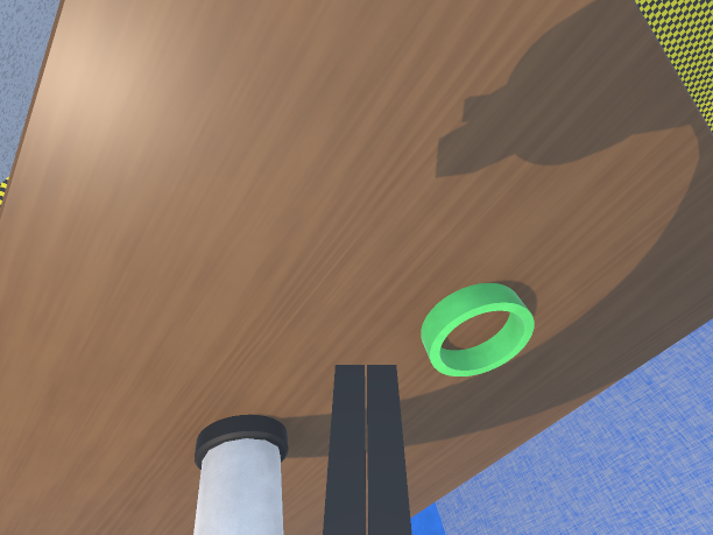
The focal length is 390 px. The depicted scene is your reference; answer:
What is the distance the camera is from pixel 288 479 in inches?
18.59

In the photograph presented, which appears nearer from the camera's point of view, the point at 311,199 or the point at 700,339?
the point at 311,199

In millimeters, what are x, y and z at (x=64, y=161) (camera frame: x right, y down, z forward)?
(-153, -56, 203)

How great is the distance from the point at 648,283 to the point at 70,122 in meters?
0.463

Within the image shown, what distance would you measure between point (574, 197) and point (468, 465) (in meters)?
0.427

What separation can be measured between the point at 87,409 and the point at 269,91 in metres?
0.304

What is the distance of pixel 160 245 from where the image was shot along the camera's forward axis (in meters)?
0.244

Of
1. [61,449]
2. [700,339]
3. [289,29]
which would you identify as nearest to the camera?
[289,29]

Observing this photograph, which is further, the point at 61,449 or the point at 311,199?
the point at 61,449

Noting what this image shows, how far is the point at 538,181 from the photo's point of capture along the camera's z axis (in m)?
0.270

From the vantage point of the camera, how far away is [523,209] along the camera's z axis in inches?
11.13

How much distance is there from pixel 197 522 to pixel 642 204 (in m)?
0.443

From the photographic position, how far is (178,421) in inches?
14.12

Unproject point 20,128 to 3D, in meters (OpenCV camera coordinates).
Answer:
(-0.648, -0.267, 0.745)

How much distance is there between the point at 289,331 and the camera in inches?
12.36

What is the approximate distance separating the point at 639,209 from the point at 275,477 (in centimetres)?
38.3

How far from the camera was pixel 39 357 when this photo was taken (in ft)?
0.919

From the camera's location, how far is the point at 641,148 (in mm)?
270

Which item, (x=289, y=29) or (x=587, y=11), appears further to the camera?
(x=587, y=11)

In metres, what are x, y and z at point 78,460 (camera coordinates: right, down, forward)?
(-0.264, 0.183, 0.366)

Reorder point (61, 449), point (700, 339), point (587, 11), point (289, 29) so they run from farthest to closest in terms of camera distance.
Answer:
1. point (700, 339)
2. point (61, 449)
3. point (587, 11)
4. point (289, 29)

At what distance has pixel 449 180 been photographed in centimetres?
25.5

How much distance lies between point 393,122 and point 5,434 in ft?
1.309
